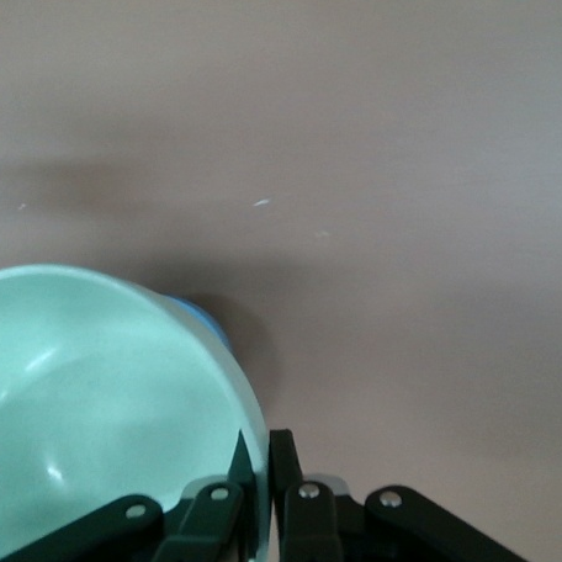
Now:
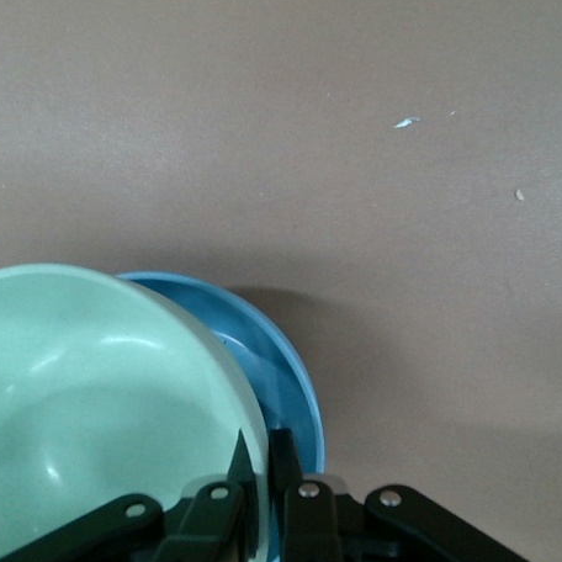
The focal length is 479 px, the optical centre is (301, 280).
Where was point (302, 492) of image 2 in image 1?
on the gripper
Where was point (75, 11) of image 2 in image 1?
[91, 152]
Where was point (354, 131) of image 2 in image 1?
[241, 204]
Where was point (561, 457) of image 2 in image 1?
[365, 361]
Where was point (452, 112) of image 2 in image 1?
[288, 190]
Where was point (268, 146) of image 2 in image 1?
[199, 215]
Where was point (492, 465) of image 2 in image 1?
[332, 369]
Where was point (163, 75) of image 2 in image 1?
[141, 183]
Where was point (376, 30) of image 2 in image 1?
[246, 151]
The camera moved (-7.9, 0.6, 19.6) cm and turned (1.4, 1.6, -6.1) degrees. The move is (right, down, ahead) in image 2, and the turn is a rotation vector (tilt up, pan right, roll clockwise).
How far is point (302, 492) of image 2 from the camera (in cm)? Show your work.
Match in image 1: it moves with the camera, so can't triangulate
Depth by eye ≈ 11.6 cm
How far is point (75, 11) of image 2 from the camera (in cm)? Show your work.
Match in image 1: (91, 152)
Lens distortion: small
Corrected for the turn = (91, 152) rotated by (-1.4, -1.6, 6.1) degrees = (91, 141)
Shift in y = 141 − 11 = 130 px
Pixels from centre = 141 − 280 = -139 px
Depth = (focal length × move down − pixels from centre × move ahead) / shift = (479 × 0.6 − (-139) × 19.6) / 130 = (287.4 − (-2724.4)) / 130 = 3011.8 / 130 = 23.2 cm
